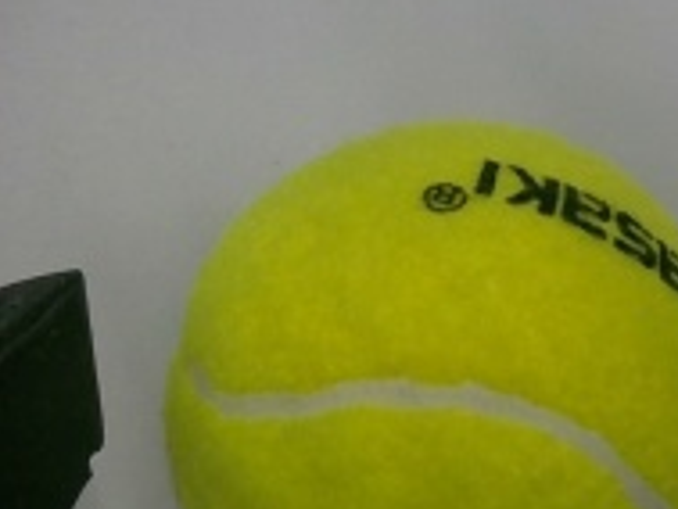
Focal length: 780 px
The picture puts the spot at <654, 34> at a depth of 6 inches.
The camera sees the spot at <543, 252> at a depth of 3 inches.
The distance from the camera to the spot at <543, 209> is 3 inches.
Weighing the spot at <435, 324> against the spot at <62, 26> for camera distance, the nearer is the spot at <435, 324>.
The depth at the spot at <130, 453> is 5 inches.
